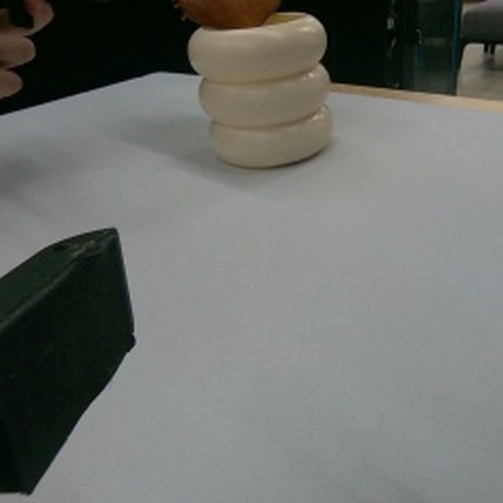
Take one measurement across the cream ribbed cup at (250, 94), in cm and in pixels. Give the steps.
True size ~ 10.0 cm
Edge pixels: (199, 104), (329, 80)
Size in the image = sqrt((329 - 199)**2 + (104 - 80)**2) = 132 px
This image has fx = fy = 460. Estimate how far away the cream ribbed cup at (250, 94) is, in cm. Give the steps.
Depth = focal length * true size / size in the image = 460 * 10.0 / 132 = 34.8 cm
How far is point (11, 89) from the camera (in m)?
0.354
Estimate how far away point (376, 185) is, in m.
0.316
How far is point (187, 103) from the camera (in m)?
0.551
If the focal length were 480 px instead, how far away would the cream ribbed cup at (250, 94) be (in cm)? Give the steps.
Depth = focal length * true size / size in the image = 480 * 10.0 / 132 = 36.4 cm
